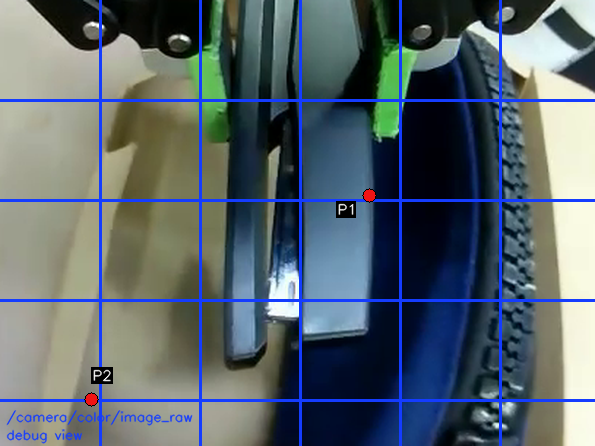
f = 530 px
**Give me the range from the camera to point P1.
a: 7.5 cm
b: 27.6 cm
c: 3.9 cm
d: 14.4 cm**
d

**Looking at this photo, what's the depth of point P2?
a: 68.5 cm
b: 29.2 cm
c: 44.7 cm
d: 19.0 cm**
d

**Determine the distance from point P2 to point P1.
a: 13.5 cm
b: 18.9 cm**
a

